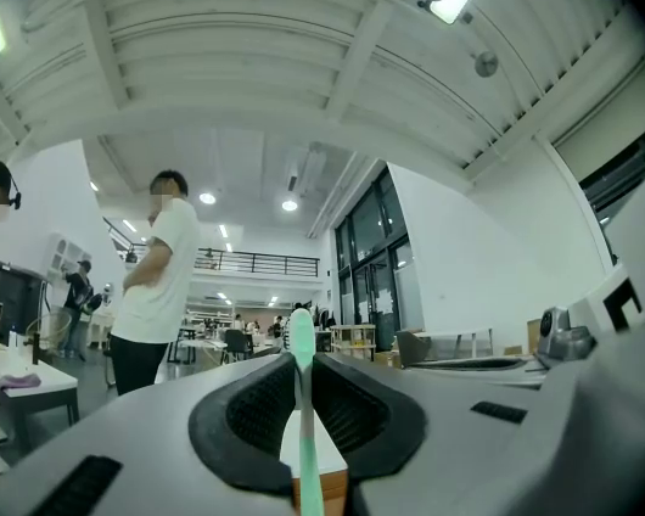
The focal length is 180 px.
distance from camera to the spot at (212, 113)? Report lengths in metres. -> Roughly 1.046 m from the viewpoint.
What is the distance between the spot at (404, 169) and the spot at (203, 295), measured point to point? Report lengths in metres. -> 7.626 m or so.
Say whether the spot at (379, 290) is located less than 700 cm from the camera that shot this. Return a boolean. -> true
